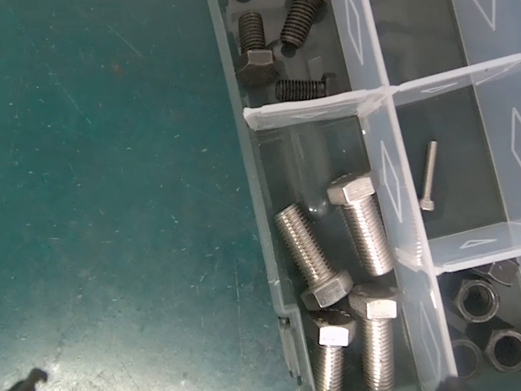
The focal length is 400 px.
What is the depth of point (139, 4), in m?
0.239
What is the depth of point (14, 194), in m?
0.239
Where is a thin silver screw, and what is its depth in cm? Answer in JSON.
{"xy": [431, 151], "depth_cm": 22.1}
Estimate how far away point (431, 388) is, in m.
0.200
